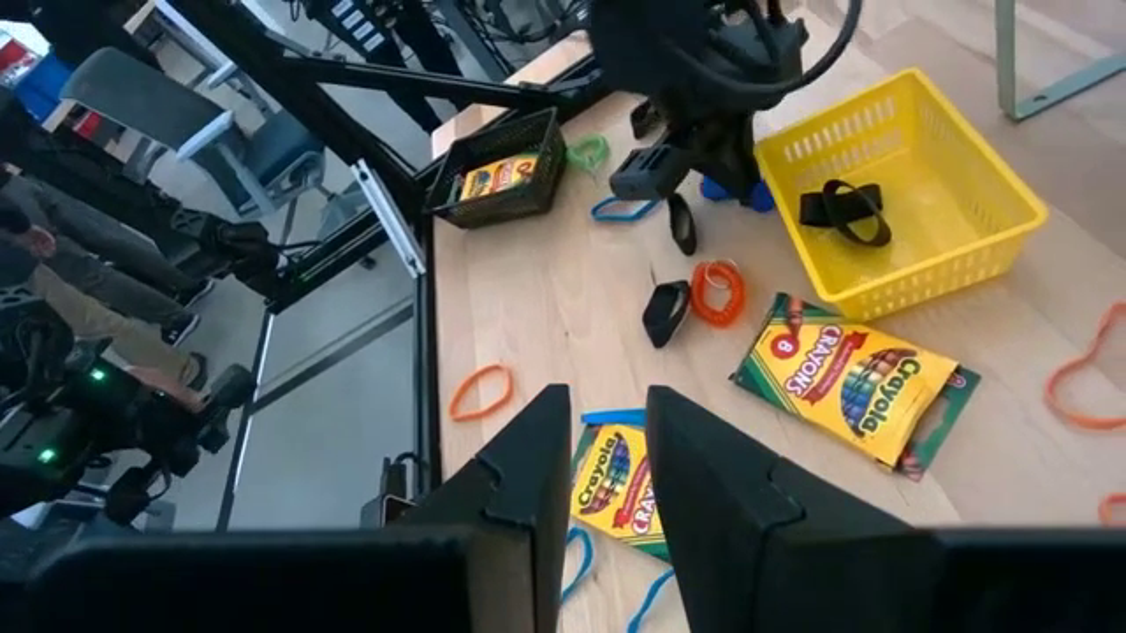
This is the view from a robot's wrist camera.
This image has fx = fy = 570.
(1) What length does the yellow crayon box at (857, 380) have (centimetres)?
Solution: 10.3 cm
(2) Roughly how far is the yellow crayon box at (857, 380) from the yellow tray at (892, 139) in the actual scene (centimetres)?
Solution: 19.1 cm
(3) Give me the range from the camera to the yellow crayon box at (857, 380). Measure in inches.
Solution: 13.0 in
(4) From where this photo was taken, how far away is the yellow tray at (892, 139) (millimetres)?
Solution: 406 mm
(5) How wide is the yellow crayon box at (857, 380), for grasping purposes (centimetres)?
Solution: 6.6 cm
